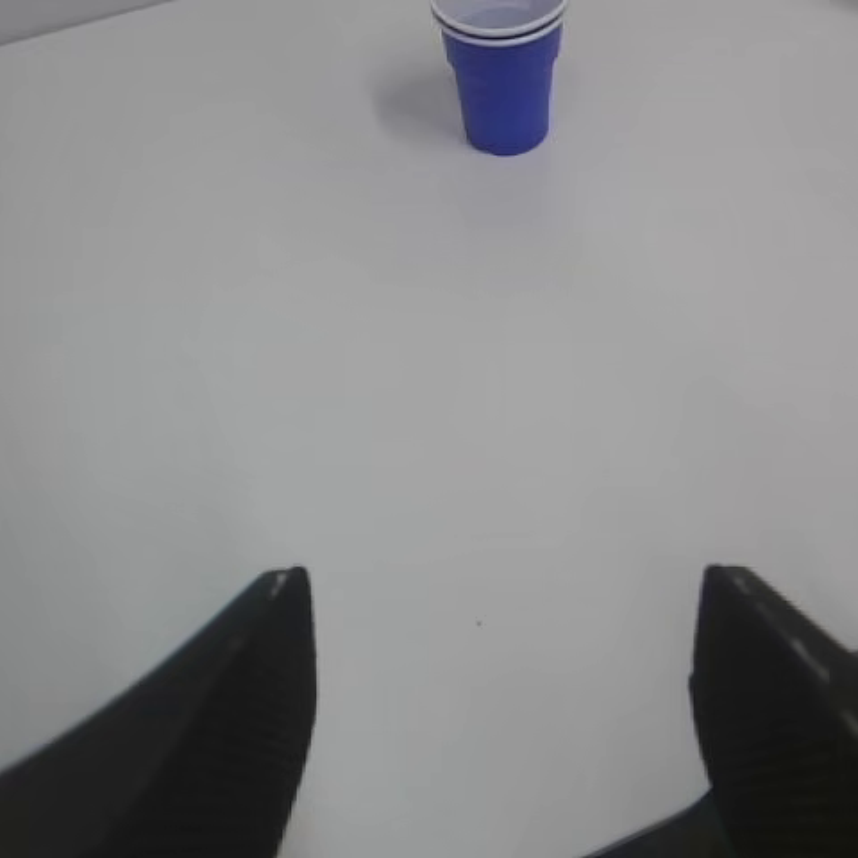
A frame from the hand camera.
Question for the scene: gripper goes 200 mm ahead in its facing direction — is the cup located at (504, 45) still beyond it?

yes

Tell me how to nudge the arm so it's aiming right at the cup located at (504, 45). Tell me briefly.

Adjust 5 mm right and 79 mm up.

